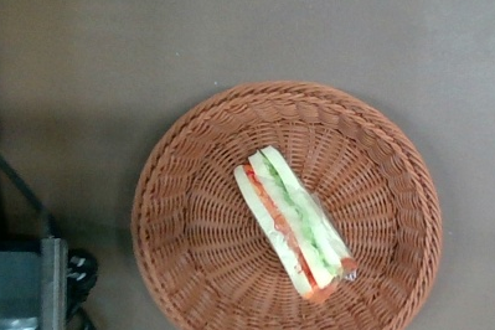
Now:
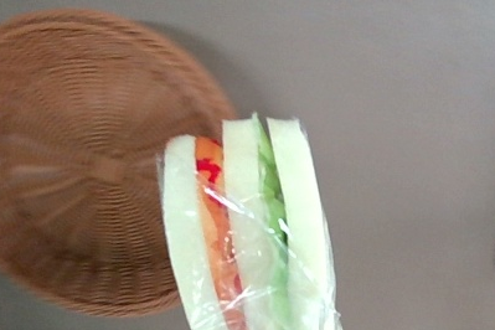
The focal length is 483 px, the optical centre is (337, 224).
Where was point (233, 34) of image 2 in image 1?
[427, 106]
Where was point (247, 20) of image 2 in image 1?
[442, 94]
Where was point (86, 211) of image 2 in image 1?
[257, 267]
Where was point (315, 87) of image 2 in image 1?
out of view
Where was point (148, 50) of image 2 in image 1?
[362, 123]
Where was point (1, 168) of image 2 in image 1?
[183, 221]
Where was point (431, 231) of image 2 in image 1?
out of view
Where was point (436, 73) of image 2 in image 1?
out of view
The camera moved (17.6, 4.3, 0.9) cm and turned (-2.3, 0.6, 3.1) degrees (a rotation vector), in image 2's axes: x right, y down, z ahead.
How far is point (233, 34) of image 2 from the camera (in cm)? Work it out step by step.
Match in image 1: (427, 106)
Lens distortion: small
Without the rotation = (427, 106) rotated by (2.3, -0.6, -3.1) degrees = (416, 81)
Shift in x = 416 - 233 = 183 px
Pixels from centre = 416 - 337 = 79 px
Depth = (focal length * move right - pixels from centre * move ahead) / shift = (483 * 17.6 - 79 * 0.9) / 183 = (8500.8 - 71.1) / 183 = 8429.7 / 183 = 46.1 cm
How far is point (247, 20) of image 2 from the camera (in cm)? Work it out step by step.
Match in image 1: (442, 94)
Lens distortion: small
Without the rotation = (442, 94) rotated by (2.3, -0.6, -3.1) degrees = (430, 68)
Shift in x = 430 - 247 = 183 px
Pixels from centre = 430 - 337 = 93 px
Depth = (focal length * move right - pixels from centre * move ahead) / shift = (483 * 17.6 - 93 * 0.9) / 183 = (8500.8 - 83.7) / 183 = 8417.1 / 183 = 46.0 cm
